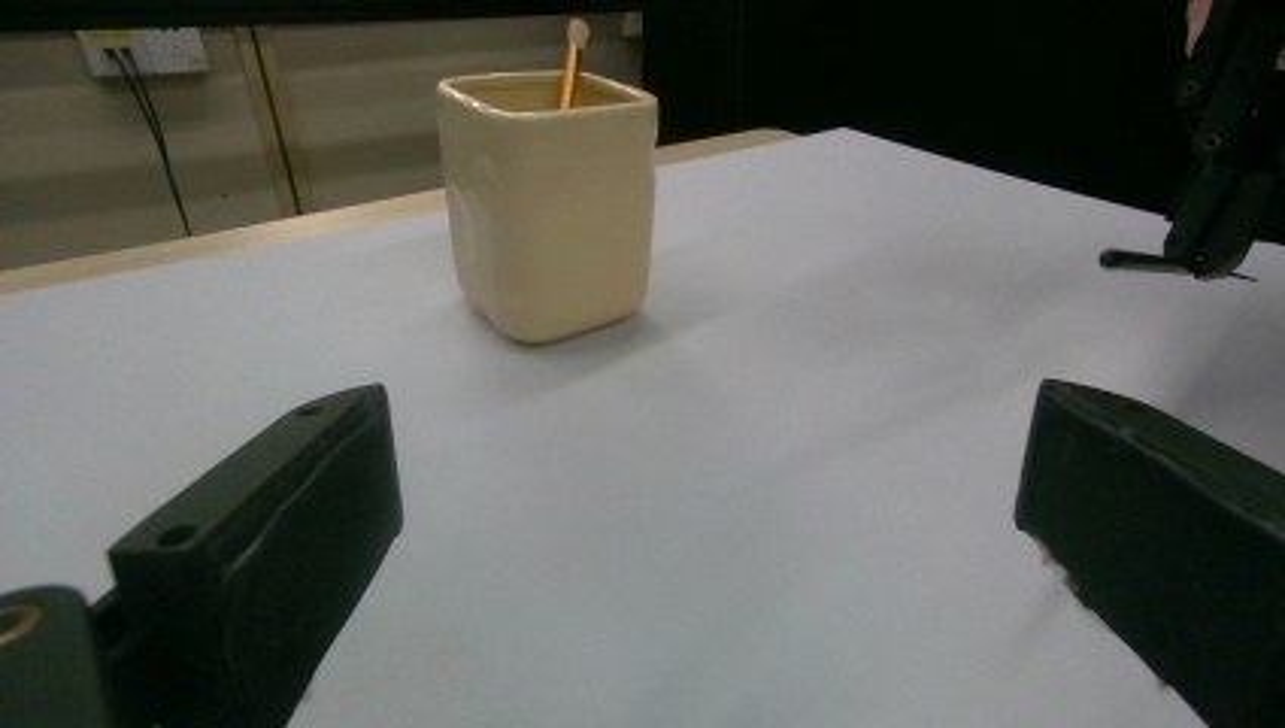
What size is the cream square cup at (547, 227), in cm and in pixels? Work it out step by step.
Real size ≈ 13.8 cm
Edges: (547, 74), (547, 341)
Size in pixels = 341 - 74 = 267 px
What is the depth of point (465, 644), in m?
0.189
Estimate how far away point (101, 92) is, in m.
1.103
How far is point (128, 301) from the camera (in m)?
0.342
